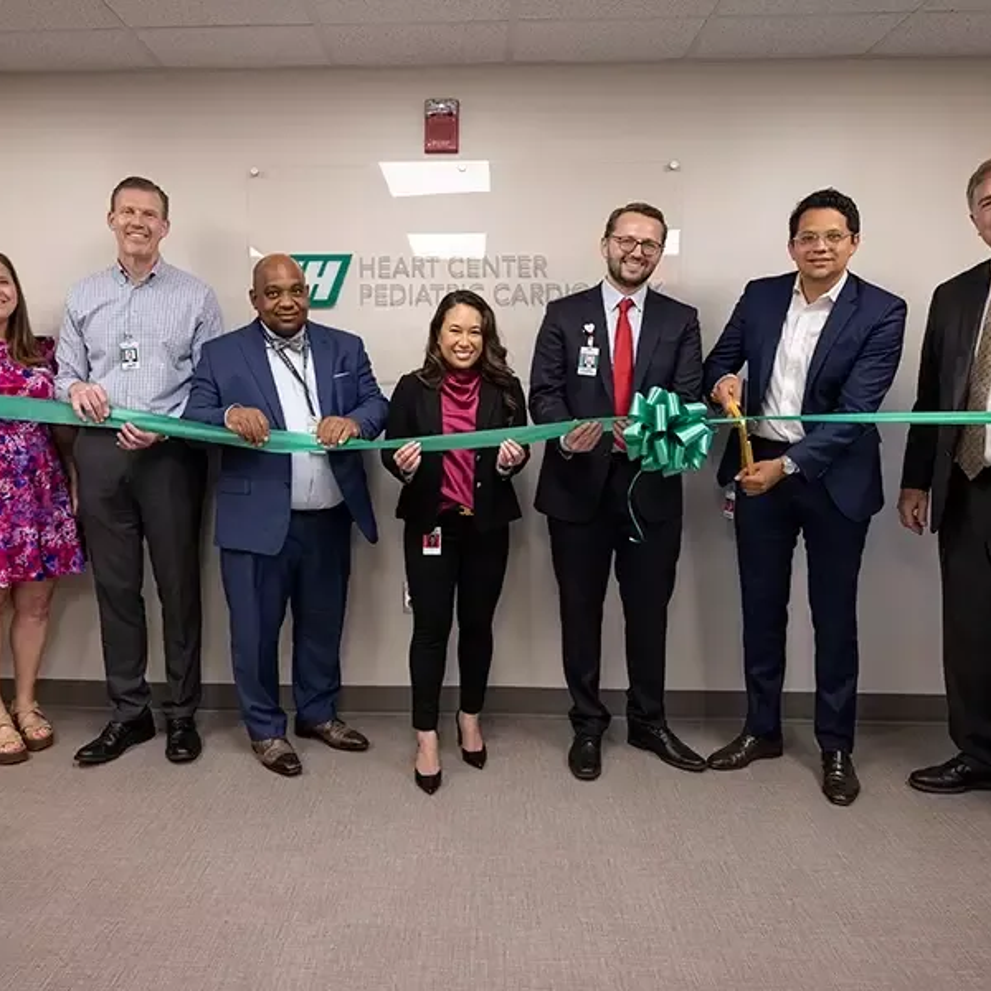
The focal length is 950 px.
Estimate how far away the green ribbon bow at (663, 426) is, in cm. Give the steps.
Edges: (623, 432), (714, 432)
True span ≈ 27.3 cm
Span in the image = 714 - 623 = 91 px
Depth = focal length · true span / span in the image = 950 · 27.3 / 91 = 285.0 cm
